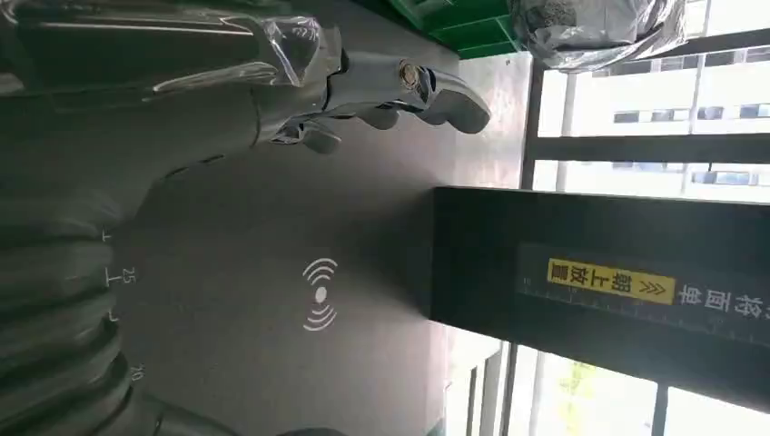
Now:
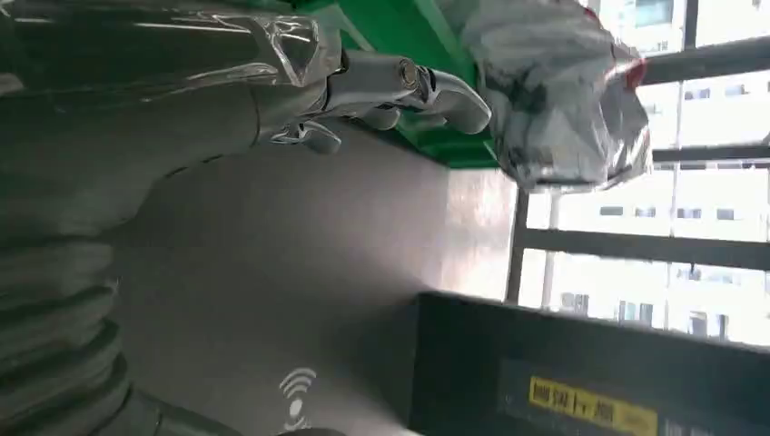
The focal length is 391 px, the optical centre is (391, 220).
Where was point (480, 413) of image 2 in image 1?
[499, 297]
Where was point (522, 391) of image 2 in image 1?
[540, 272]
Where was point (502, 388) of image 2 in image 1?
[520, 271]
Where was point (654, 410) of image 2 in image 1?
[672, 276]
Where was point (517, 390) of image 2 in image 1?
[535, 271]
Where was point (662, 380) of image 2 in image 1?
[682, 247]
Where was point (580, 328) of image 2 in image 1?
[600, 205]
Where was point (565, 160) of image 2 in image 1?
[589, 17]
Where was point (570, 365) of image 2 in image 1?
[589, 243]
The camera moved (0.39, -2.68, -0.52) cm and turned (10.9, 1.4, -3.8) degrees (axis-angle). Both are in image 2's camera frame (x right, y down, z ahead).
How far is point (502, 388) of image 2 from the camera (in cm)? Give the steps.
Match in image 1: (520, 271)
Lens distortion: small
With the camera's turn undone = (520, 271) rotated by (-10.9, -1.4, 3.8) degrees = (509, 357)
Shift in y = 357 - 388 = -31 px
Pixels from centre = 357 - 220 = 137 px
Depth = (focal length * move down - pixels from centre * move ahead) / shift = (391 * (-2.68) - 137 * (-0.52)) / (-31) = (-1047.88 - (-71.24)) / (-31) = -976.64 / (-31) = 31.5 cm
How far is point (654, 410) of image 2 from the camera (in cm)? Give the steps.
Match in image 1: (672, 276)
Lens distortion: small
With the camera's turn undone = (672, 276) rotated by (-10.9, -1.4, 3.8) degrees = (665, 373)
Shift in y = 373 - 410 = -37 px
Pixels from centre = 373 - 220 = 153 px
Depth = (focal length * move down - pixels from centre * move ahead) / shift = (391 * (-2.68) - 153 * (-0.52)) / (-37) = (-1047.88 - (-79.56)) / (-37) = -968.32 / (-37) = 26.2 cm
